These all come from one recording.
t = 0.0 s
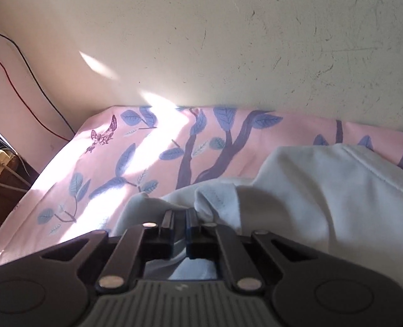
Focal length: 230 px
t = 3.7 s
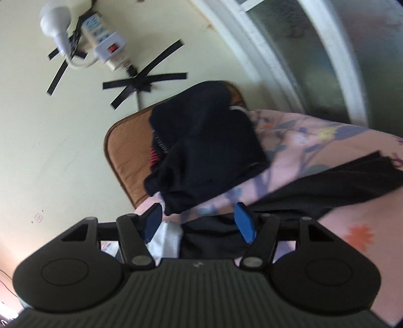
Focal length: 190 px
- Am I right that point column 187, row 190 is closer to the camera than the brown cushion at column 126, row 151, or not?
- yes
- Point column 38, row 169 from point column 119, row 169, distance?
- about 0.263 m
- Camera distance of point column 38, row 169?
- about 0.397 m
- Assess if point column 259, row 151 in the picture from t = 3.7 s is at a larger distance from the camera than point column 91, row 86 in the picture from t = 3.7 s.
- no
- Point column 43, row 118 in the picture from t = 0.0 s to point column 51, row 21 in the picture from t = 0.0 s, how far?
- about 0.258 m
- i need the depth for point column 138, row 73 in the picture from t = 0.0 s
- about 0.311 m
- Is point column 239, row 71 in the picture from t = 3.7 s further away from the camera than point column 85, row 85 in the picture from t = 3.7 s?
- yes
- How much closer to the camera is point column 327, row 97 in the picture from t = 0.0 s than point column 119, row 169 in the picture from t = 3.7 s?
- 0.266 m
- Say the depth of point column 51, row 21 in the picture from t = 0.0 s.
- about 0.278 m
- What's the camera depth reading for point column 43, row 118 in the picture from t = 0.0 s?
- about 0.458 m
